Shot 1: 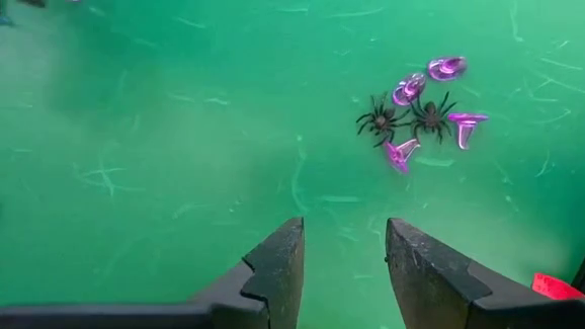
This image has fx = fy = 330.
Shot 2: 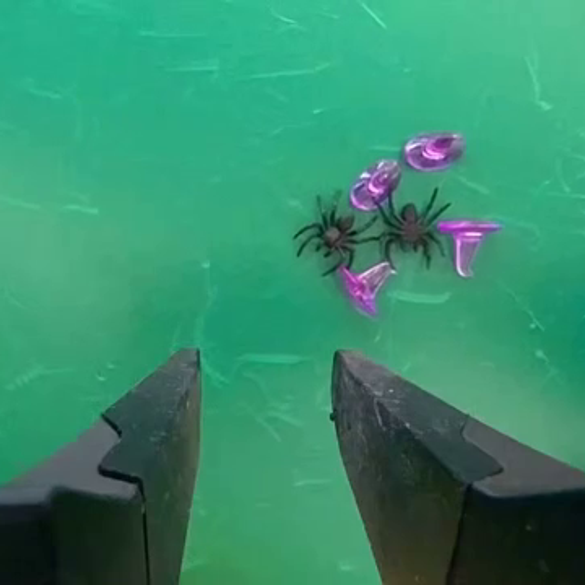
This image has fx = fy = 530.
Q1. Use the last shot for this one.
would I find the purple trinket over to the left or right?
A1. right

